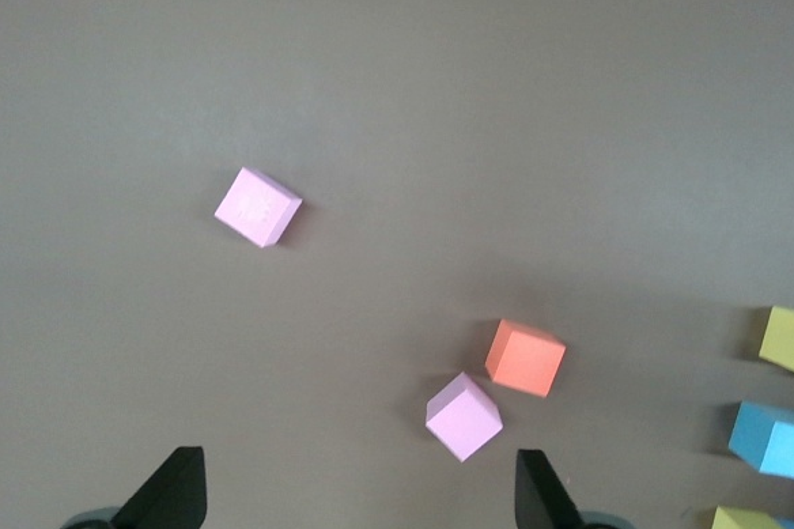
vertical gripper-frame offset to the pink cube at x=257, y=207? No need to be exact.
up: 10 centimeters

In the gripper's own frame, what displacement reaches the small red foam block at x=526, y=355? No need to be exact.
right: 15 centimeters, down: 5 centimeters, forward: 40 centimeters

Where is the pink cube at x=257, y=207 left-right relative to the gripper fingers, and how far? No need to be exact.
left: 13 centimeters

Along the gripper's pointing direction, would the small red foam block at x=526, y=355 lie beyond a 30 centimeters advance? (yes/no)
yes

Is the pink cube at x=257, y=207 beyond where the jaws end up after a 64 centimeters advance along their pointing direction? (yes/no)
no

